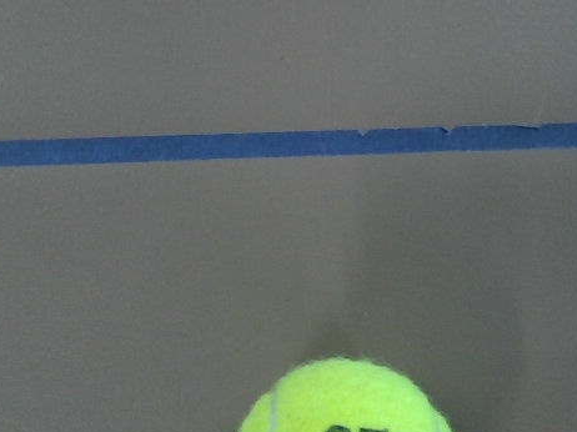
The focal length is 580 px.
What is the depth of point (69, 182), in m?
0.22
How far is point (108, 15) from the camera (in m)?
0.23
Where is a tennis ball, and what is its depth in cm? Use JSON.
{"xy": [337, 413], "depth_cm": 15.4}
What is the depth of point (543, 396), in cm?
21.3
